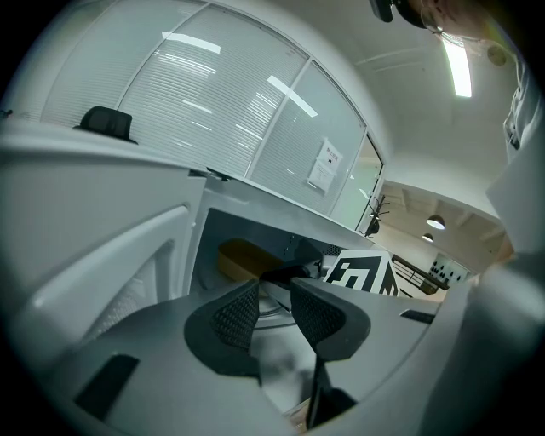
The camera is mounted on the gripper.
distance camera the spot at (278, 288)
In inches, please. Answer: 7.2 in.
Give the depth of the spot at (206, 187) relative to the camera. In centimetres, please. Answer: 10.2 cm.
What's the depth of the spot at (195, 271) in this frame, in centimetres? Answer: 22.3 cm.
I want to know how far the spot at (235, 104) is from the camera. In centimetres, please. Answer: 68.2 cm.
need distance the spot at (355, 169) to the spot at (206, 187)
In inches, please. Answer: 74.2 in.
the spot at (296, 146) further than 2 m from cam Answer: No.
